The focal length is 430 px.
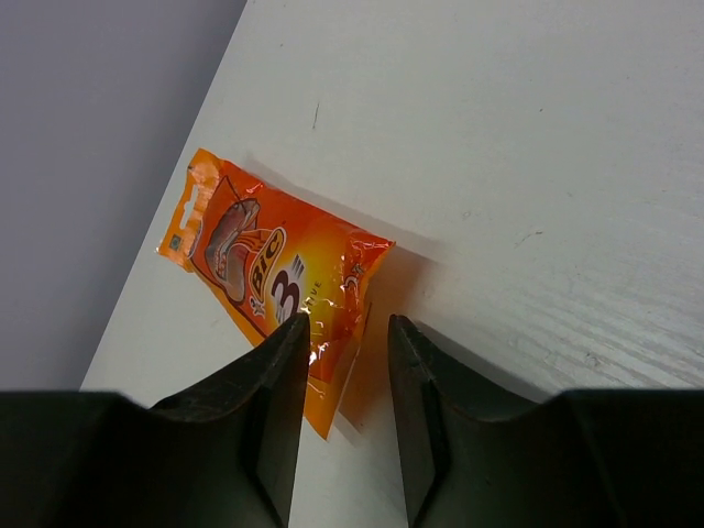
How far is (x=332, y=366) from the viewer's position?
0.15 meters

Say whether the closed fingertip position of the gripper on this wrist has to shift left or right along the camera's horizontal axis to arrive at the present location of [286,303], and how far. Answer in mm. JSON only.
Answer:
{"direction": "left", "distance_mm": 21}

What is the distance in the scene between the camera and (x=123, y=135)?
399mm

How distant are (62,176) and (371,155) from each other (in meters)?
0.33

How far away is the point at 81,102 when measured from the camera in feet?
1.22

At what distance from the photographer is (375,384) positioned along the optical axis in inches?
5.95

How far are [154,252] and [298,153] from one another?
0.19 m

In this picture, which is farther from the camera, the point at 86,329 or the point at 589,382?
the point at 86,329

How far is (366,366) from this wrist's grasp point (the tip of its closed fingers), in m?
0.02

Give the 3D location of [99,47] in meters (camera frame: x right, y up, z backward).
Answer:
(-0.214, 0.184, -0.366)

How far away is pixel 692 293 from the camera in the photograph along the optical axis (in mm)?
94

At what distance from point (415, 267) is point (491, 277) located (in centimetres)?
3.0

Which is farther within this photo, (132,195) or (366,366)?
(132,195)

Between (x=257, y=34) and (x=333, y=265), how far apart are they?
0.25m

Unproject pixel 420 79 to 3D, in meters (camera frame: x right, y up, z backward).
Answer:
(0.029, 0.076, -0.179)

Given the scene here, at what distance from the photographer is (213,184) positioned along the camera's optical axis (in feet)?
0.81

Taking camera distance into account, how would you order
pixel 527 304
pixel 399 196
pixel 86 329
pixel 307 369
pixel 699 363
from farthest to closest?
pixel 86 329
pixel 399 196
pixel 307 369
pixel 527 304
pixel 699 363

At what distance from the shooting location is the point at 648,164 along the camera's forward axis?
4.25 inches

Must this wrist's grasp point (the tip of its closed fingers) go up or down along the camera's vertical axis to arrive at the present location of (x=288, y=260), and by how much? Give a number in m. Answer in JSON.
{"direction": "up", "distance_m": 0.020}

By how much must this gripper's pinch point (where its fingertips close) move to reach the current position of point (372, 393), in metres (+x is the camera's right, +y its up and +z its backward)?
(0.011, -0.027, -0.002)

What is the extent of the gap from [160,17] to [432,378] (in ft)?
1.40

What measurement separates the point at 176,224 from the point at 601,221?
23.2 cm

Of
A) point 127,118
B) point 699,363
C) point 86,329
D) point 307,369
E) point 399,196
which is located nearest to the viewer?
point 699,363

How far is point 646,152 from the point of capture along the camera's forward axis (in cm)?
10.9

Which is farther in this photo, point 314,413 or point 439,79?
point 439,79

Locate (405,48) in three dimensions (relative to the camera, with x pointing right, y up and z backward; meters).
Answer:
(0.025, 0.095, -0.192)

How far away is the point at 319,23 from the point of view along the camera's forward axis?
25.8 centimetres
